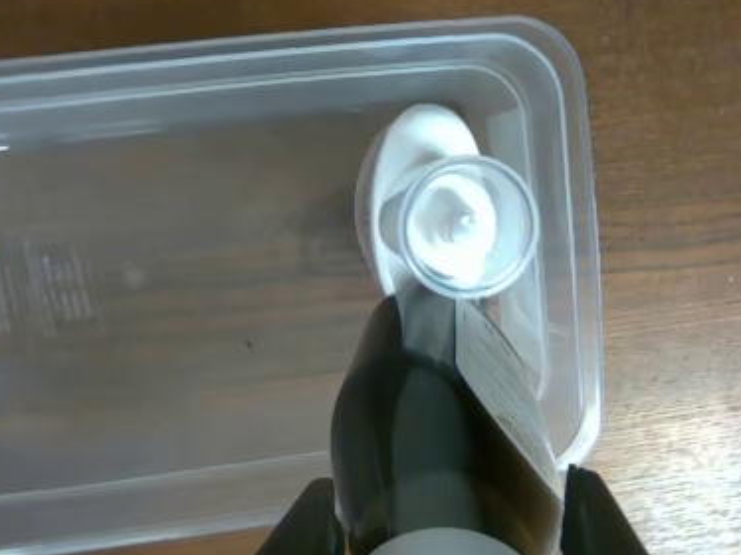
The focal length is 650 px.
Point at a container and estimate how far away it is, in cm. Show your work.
Position in the image: (86, 294)
Opposite edges: (158, 48), (205, 531)
Span in pixels = sqrt((205 - 158)**2 + (531 - 48)**2) = 485 px
True span ~ 21.0 cm
Depth = focal length * true span / span in pixels = 650 * 21.0 / 485 = 28.1 cm
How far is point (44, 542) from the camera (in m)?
0.286
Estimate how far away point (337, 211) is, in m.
0.273
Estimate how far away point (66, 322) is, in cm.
27.1
